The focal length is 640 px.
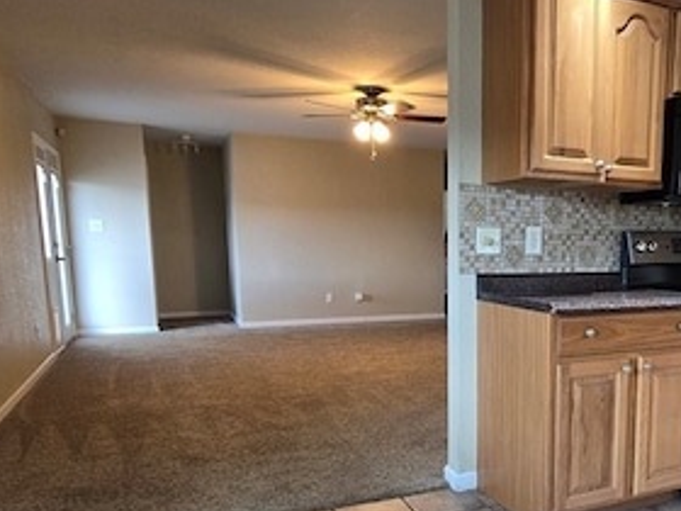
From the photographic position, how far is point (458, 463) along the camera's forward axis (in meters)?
2.83

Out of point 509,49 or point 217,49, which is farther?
point 217,49

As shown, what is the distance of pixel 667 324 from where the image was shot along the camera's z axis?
2.33 metres

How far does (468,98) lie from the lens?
2.80 meters

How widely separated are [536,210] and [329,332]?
17.6 feet

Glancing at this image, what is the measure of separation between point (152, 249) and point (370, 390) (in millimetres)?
4785

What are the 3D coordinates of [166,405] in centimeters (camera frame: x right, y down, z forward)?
(-113, 107, 474)

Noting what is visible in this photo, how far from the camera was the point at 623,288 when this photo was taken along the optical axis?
2.88 m

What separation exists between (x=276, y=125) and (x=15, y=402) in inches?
164

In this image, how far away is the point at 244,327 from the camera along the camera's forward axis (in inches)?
335

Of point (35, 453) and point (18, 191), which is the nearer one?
point (35, 453)

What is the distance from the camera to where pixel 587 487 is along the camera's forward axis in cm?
225

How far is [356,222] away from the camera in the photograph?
8873mm

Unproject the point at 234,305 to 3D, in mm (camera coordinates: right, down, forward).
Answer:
(-1286, 744, 9173)

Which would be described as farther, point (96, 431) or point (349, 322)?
point (349, 322)

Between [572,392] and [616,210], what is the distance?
1158 millimetres

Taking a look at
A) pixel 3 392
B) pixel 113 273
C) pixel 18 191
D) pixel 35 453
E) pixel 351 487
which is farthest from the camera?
pixel 113 273

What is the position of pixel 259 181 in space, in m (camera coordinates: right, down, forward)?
(-0.86, -0.82, 8.61)

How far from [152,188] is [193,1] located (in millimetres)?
5894

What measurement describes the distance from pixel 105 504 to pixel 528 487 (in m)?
1.83

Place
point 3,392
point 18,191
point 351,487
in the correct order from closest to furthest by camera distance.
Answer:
point 351,487
point 3,392
point 18,191

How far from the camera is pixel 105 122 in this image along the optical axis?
27.5ft

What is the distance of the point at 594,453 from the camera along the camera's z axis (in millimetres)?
2250
